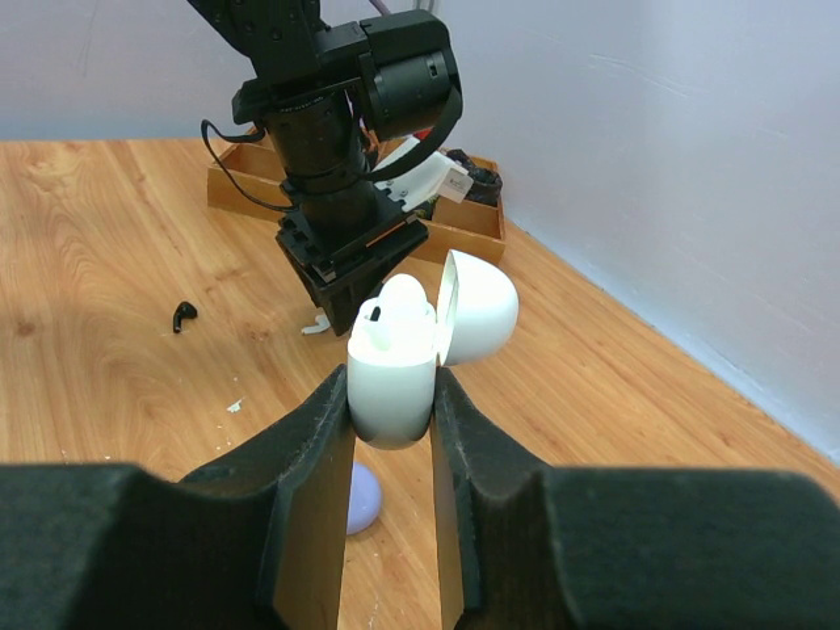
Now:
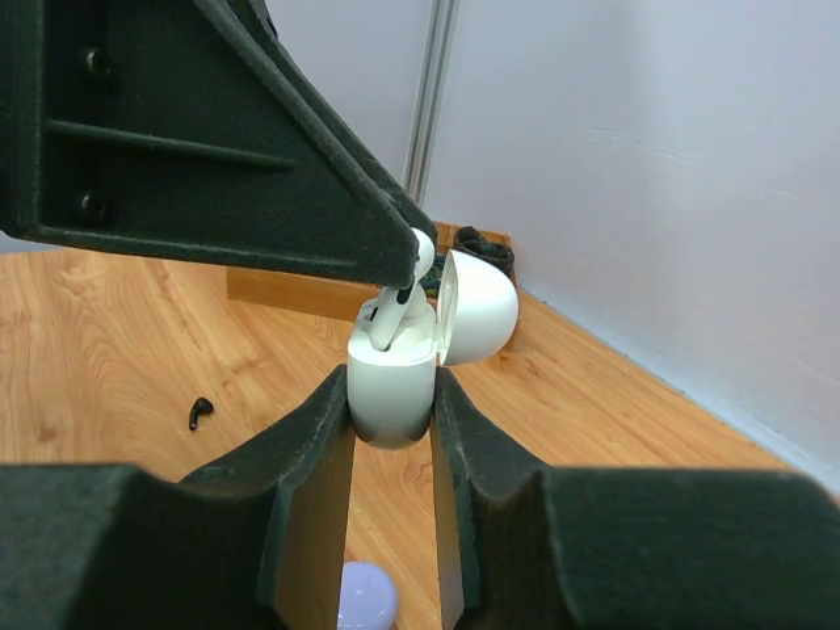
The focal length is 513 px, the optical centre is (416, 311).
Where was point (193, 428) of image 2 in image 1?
[177, 331]
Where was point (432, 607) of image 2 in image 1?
[412, 503]
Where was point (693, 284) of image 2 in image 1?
[676, 221]
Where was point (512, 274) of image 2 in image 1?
[499, 204]
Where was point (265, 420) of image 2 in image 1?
[249, 330]
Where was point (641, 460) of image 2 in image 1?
[610, 384]
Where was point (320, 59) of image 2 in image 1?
out of view
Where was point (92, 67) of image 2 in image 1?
moved
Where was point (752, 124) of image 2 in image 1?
[756, 58]
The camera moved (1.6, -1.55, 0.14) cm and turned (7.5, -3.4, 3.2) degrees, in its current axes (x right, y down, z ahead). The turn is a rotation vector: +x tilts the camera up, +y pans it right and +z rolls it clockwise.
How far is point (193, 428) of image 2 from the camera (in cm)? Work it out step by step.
Same point in image 1: (177, 331)
Lens distortion: small
With the camera's turn undone = (177, 331) rotated by (-7.5, 3.4, -3.2) degrees = (213, 410)
Parallax in x = 213 - 193 = 20 px
Pixels from centre = 213 - 416 = -203 px
Depth = (focal length * move right - pixels from centre * move ahead) / parallax = (513 * 1.6 - (-203) * 0.14) / 20 = (820.8 - (-28.42)) / 20 = 849.22 / 20 = 42.5 cm
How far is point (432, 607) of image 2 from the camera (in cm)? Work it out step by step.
Same point in image 1: (412, 503)
Lens distortion: small
With the camera's turn undone = (412, 503) rotated by (-7.5, 3.4, -3.2) degrees = (457, 583)
Parallax in x = 457 - 432 = 25 px
Pixels from centre = 457 - 416 = 41 px
Depth = (focal length * move right - pixels from centre * move ahead) / parallax = (513 * 1.6 - 41 * 0.14) / 25 = (820.8 - 5.74) / 25 = 815.06 / 25 = 32.6 cm
